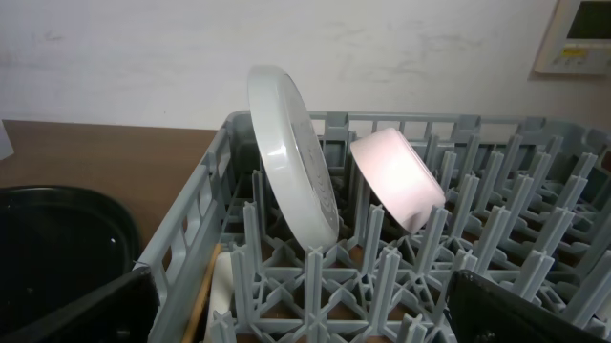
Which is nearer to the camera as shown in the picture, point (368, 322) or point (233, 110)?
point (368, 322)

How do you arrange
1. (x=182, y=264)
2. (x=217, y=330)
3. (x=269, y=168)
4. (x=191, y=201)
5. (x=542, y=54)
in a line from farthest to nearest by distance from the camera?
(x=542, y=54)
(x=191, y=201)
(x=182, y=264)
(x=269, y=168)
(x=217, y=330)

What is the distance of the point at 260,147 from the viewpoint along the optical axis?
210mm

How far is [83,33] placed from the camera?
0.572 metres

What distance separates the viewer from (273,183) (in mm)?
209

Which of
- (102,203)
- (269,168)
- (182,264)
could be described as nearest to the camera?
(269,168)

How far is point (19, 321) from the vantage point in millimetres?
263

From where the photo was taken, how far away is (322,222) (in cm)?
22.8

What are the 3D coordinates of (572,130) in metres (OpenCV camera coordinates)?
(0.381, -0.058, 0.433)

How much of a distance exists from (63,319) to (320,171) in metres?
0.243

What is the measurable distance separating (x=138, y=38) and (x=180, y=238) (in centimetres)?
49.1

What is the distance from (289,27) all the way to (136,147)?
1.156 ft

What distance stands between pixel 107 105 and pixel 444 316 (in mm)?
697

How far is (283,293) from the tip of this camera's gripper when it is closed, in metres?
0.188

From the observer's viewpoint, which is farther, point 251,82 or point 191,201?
point 191,201

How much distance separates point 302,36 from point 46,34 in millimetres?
483

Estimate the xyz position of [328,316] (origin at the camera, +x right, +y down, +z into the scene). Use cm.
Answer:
(2.2, 12.4, 26.2)

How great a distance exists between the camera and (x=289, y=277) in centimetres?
29.3

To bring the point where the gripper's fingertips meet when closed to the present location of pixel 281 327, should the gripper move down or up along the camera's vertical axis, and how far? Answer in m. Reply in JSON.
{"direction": "down", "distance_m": 0.091}

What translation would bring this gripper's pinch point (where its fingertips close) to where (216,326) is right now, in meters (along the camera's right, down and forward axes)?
(-0.046, 0.048, 0.068)

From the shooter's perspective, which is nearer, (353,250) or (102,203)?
(353,250)

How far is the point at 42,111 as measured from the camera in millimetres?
656

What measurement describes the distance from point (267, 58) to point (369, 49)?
7.28 inches

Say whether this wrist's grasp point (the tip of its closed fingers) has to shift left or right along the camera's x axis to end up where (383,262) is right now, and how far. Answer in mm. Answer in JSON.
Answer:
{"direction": "right", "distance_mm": 56}

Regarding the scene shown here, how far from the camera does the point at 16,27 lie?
0.576 metres

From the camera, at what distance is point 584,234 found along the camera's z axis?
0.347 meters

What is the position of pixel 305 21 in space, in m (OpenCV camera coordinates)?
(0.004, -0.259, 0.535)
